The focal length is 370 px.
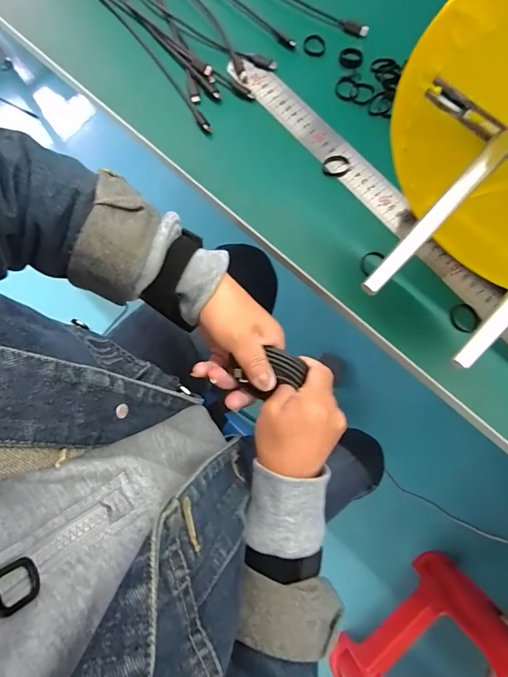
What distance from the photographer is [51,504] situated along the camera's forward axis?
0.564 feet

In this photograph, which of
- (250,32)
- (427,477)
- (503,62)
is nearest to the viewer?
(503,62)

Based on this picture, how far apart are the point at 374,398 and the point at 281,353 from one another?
2.769 ft

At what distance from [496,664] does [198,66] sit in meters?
1.050

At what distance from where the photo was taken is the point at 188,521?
0.203 meters

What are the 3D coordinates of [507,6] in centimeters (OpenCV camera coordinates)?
(11.0, -14.4, 15.9)

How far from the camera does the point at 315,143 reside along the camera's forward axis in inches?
15.52

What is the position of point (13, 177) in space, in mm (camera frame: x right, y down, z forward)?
(-165, -111, 251)

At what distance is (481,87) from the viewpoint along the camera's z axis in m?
0.191

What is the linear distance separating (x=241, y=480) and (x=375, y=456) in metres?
0.383

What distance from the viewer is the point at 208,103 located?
0.412 metres

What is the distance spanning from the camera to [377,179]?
38.2 cm

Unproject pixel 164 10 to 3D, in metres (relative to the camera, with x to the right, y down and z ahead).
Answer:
(-0.105, -0.386, 0.430)

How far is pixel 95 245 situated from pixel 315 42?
14.26 inches

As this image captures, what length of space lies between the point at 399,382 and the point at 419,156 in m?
0.888

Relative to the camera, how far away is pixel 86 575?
0.167m

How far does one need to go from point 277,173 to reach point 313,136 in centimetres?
5.3

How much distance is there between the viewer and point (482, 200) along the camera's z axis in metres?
0.235

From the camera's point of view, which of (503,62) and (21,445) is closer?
(21,445)

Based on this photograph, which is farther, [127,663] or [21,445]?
[21,445]

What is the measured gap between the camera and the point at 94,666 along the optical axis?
0.125 metres

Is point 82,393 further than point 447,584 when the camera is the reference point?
No

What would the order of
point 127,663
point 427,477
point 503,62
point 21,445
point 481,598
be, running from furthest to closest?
point 427,477 > point 481,598 > point 503,62 > point 21,445 > point 127,663
